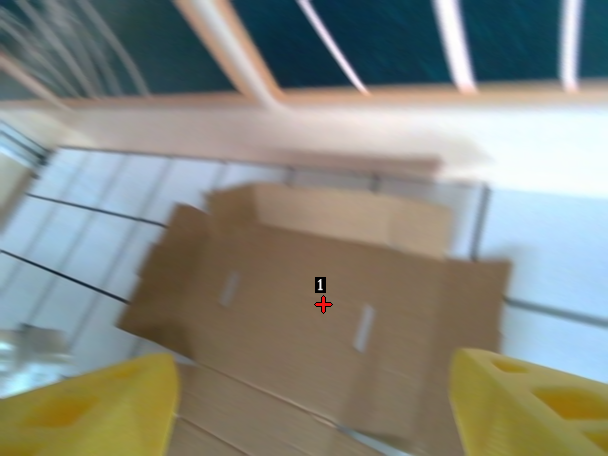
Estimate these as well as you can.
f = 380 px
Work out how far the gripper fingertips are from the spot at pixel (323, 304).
24.4 centimeters

